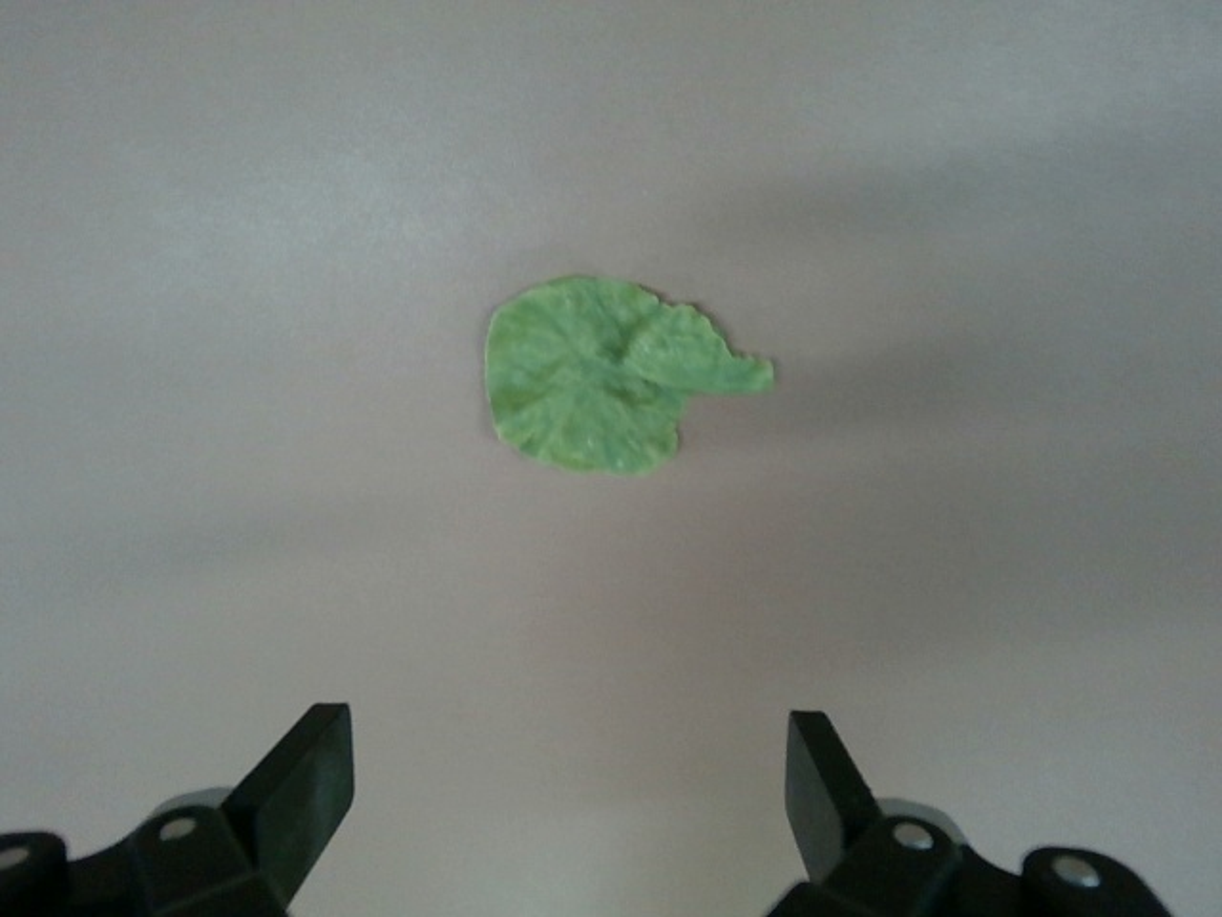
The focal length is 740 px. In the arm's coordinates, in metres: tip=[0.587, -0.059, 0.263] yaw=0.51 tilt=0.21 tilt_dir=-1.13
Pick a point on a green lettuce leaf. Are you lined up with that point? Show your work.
Green lettuce leaf: at (596, 363)
Going straight down, the gripper lands at: (604, 447)
Error right in the picture ~ -0.003 m
Error up in the picture ~ 0.045 m
Picture right, in the arm's axes = (cos(yaw), sin(yaw)) = (cos(0.51), sin(0.51)) = (0.873, 0.488)
Picture up, in the arm's axes = (-sin(yaw), cos(yaw)) = (-0.488, 0.873)
Move = error right * picture right + error up * picture up = -0.003 * (0.873, 0.488) + 0.045 * (-0.488, 0.873) = (-0.025, 0.038) m
Goal = tip + move = (0.587, -0.059) + (-0.025, 0.038) = (0.562, -0.021) m
Length of the move = sqrt((-0.025)**2 + 0.038**2) = 0.045 m
Lined up (within 0.02 m)? 0.045 >= 0.02, so no
